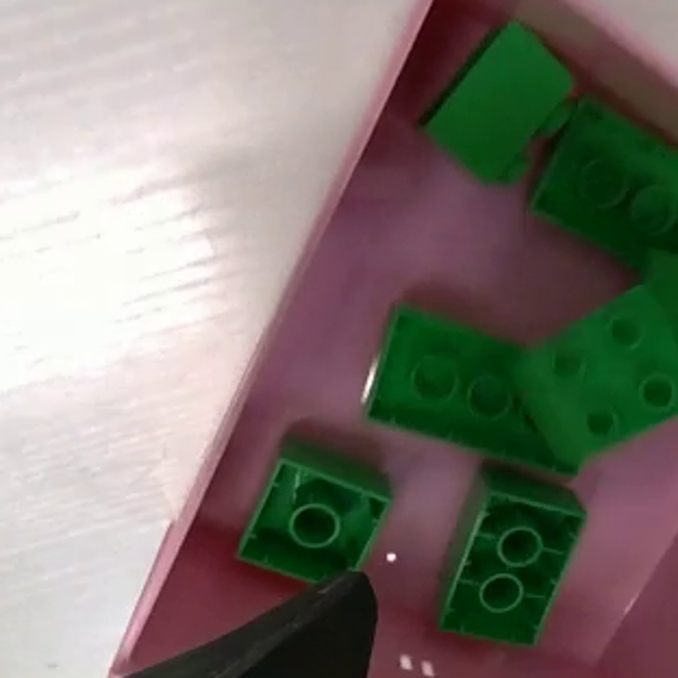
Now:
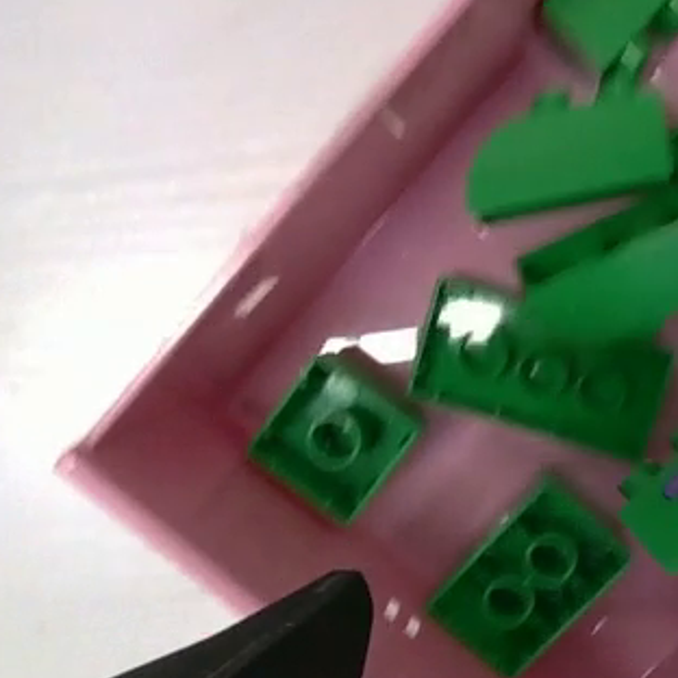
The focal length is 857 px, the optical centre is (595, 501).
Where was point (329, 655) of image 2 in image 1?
on the gripper
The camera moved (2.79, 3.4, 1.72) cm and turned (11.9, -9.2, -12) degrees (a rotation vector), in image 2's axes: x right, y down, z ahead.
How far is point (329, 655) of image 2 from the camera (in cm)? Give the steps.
Match in image 1: it moves with the camera, so can't triangulate
Depth by eye ≈ 13.1 cm
